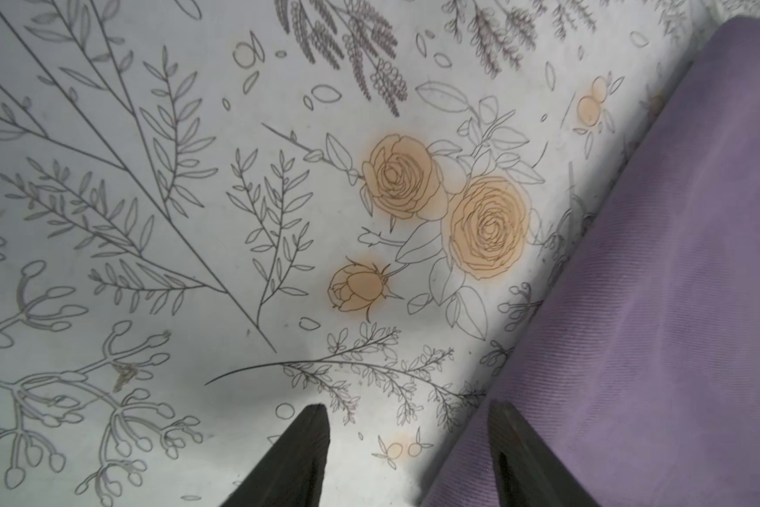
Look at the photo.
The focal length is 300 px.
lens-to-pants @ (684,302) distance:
0.137 m
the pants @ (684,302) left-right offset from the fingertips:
right: 0.132 m
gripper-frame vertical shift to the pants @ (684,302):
up: 0.004 m
